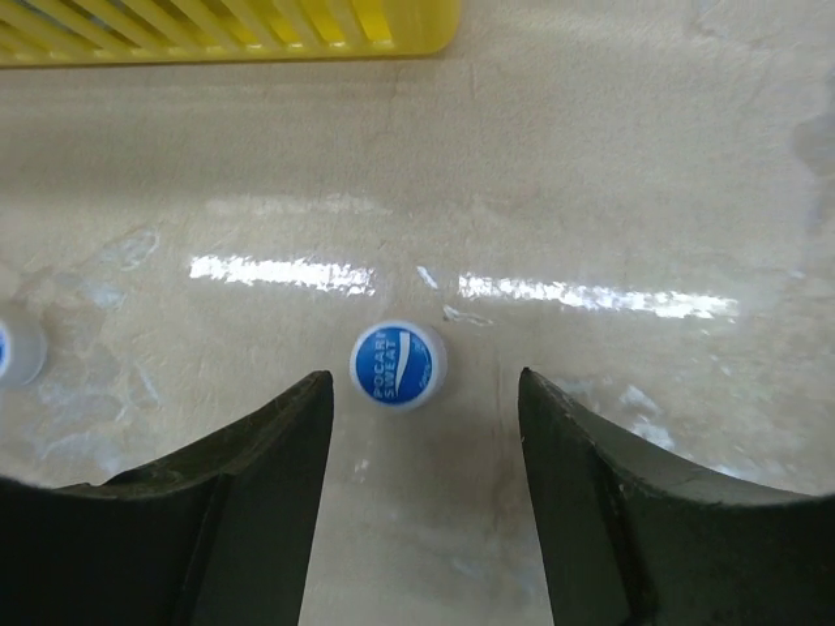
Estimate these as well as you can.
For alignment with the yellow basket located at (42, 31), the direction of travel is left.
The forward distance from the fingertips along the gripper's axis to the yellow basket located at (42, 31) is 9.3 cm.
